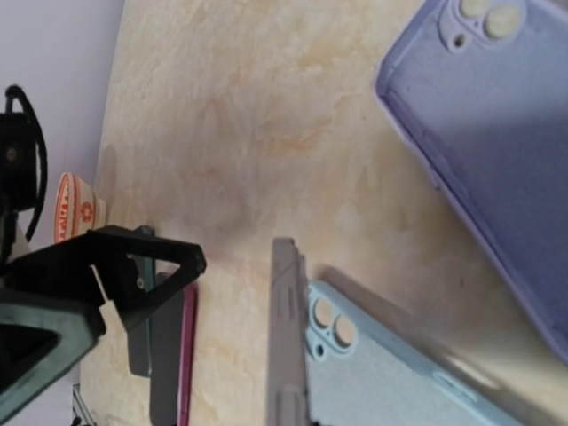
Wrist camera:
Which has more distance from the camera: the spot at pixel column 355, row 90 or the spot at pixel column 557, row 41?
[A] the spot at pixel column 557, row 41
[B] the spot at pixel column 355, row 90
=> [B] the spot at pixel column 355, row 90
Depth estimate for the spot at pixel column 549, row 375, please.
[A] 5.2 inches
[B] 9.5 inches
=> [A] 5.2 inches
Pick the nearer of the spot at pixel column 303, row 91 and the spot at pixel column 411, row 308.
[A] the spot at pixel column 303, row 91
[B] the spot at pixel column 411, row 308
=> [B] the spot at pixel column 411, row 308
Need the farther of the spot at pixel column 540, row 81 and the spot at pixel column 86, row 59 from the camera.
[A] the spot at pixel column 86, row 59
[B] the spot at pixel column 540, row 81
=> [A] the spot at pixel column 86, row 59
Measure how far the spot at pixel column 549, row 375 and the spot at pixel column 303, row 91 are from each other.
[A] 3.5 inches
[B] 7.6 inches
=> [B] 7.6 inches
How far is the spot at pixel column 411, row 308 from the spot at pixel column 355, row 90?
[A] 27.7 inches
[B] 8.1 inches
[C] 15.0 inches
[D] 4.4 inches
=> [D] 4.4 inches
